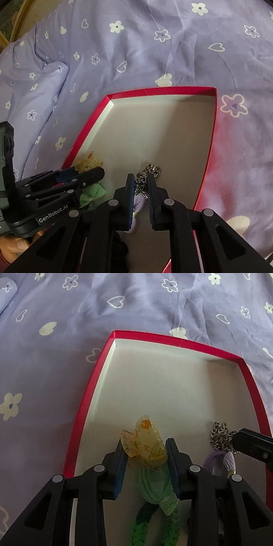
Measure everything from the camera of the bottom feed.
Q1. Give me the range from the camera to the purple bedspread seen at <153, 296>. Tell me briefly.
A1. 23.0 cm or so.

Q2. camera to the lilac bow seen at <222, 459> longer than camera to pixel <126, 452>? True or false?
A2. true

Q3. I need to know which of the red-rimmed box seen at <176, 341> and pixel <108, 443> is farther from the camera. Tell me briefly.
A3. That would be the red-rimmed box seen at <176, 341>.

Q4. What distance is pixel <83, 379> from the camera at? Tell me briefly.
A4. It's 15.9 cm away.

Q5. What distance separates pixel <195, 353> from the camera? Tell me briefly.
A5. Pixel <195, 353> sits about 18.8 cm away.

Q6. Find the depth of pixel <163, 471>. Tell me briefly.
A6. 10.7 cm from the camera.

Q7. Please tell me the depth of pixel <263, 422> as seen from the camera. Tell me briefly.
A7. I'd say 12.7 cm.

